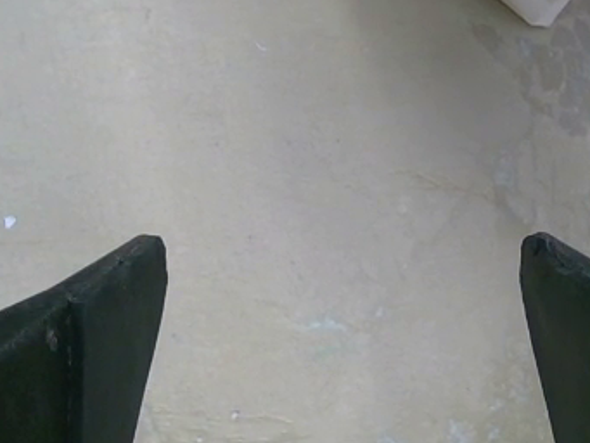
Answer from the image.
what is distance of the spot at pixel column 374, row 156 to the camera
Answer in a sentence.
The distance between the camera and the spot at pixel column 374, row 156 comes out to 36.9 centimetres.
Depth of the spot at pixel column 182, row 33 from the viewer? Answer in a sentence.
The estimated depth of the spot at pixel column 182, row 33 from the camera is 35.8 centimetres.
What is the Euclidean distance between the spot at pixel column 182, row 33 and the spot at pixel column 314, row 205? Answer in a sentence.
The estimated distance from the spot at pixel column 314, row 205 to the spot at pixel column 182, row 33 is 11.4 centimetres.
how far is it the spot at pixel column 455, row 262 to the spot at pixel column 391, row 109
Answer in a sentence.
Going straight from the spot at pixel column 455, row 262 to the spot at pixel column 391, row 109 covers 9.1 centimetres.
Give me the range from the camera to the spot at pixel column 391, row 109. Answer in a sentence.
Measured from the camera, the spot at pixel column 391, row 109 is 37.3 centimetres away.
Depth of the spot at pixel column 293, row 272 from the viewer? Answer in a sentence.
Along the camera's viewing axis, the spot at pixel column 293, row 272 is 35.8 centimetres out.
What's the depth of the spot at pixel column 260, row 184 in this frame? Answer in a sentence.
Along the camera's viewing axis, the spot at pixel column 260, row 184 is 35.8 centimetres out.
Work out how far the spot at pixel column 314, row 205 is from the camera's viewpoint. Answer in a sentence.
The scene depth at the spot at pixel column 314, row 205 is 36.2 centimetres.
